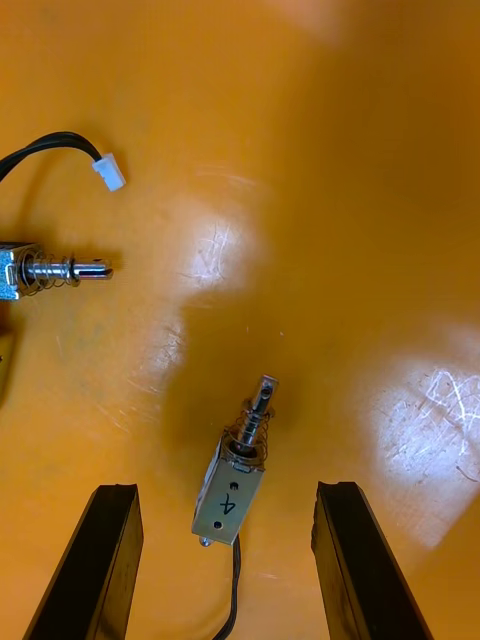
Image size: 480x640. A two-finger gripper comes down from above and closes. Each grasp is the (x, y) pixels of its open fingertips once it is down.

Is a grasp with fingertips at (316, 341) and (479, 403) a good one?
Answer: No

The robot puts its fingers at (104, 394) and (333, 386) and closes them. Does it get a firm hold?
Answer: No

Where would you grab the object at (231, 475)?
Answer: [[177, 449], [288, 486]]

